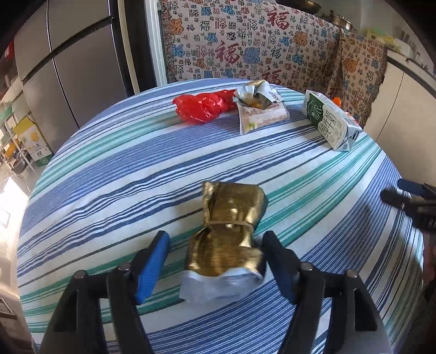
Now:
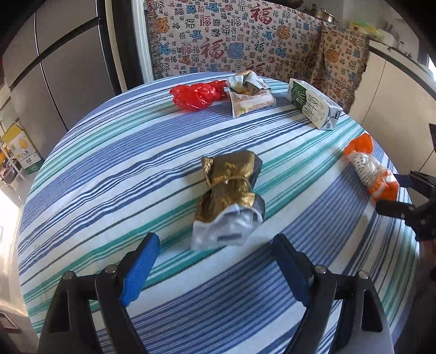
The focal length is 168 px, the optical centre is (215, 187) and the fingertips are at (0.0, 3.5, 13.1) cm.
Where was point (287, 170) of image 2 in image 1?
[296, 203]
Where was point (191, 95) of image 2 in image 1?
[195, 107]
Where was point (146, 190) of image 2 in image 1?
[136, 216]
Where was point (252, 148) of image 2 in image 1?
[257, 173]
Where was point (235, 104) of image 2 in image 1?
[243, 119]
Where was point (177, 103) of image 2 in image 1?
[180, 115]
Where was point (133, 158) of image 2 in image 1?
[128, 176]
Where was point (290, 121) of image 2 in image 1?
[304, 140]
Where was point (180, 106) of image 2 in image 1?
[184, 118]
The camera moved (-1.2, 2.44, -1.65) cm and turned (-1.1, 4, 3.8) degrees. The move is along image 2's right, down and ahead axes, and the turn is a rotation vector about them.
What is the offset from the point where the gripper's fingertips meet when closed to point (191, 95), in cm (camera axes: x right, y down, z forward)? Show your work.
Match in image 1: (195, 107)
Lens distortion: too large to triangulate
Estimated depth ≈ 20.9 cm
Right of the camera ≈ -3.4 cm
Down from the camera ≈ -12.9 cm
From the fingertips = (right, down, depth) - fingertips = (-3.4, -12.9, 20.9) - (0.0, 3.5, 13.1) = (-3.4, -16.4, 7.8) cm
If I closed now, would that point be between the fingertips? no
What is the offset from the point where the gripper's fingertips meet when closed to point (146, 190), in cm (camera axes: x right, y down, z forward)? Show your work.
Match in image 1: (136, 216)
Lens distortion: too large to triangulate
Estimated depth ≈ 14.4 cm
Right of the camera ≈ -6.3 cm
Down from the camera ≈ 0.3 cm
From the fingertips = (right, down, depth) - fingertips = (-6.3, 0.3, 14.4) - (0.0, 3.5, 13.1) = (-6.3, -3.2, 1.3) cm
If I closed now, would that point be between the fingertips? no
